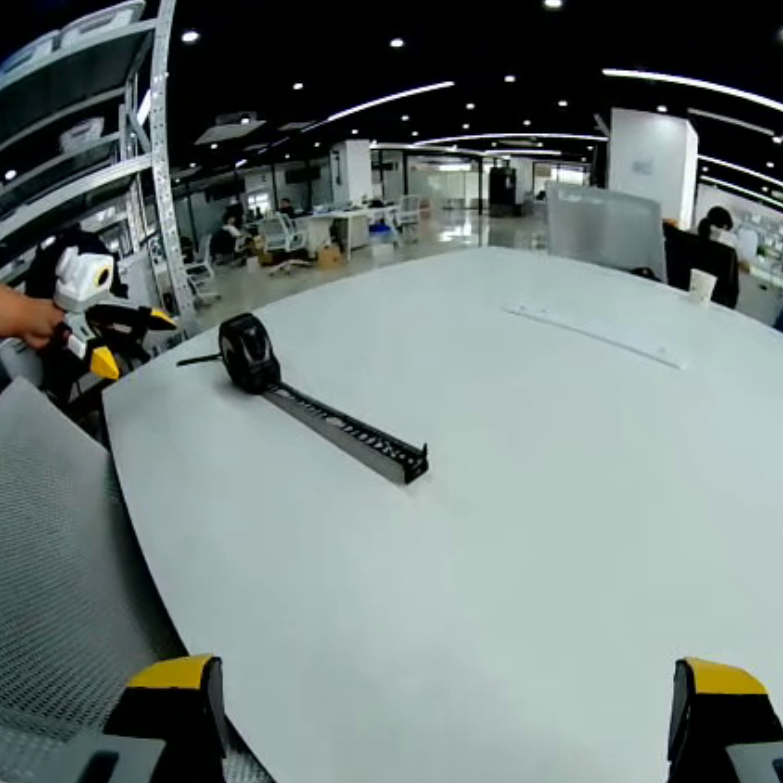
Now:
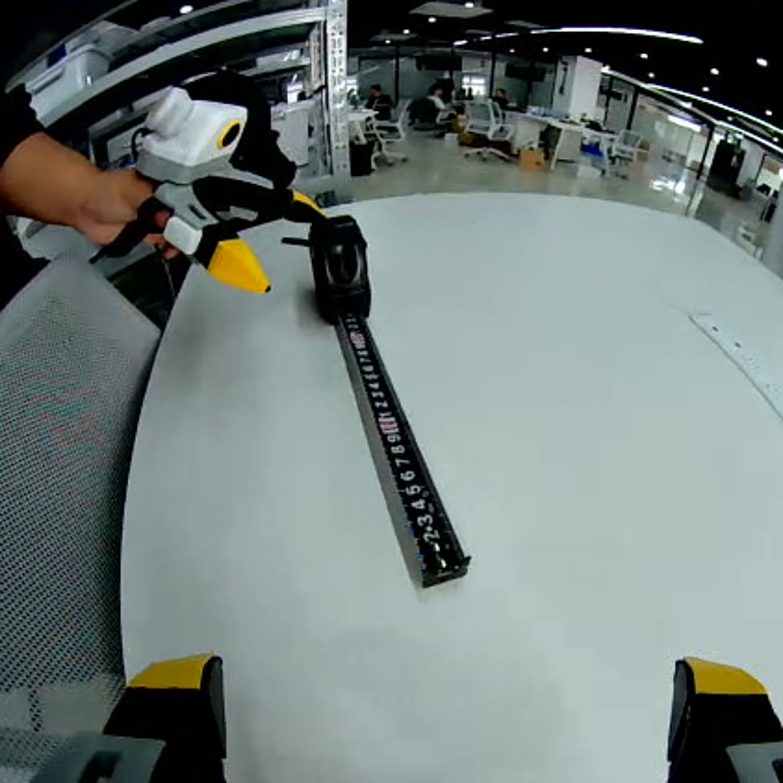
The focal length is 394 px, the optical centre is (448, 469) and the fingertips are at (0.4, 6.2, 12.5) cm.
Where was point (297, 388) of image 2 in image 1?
[246, 440]
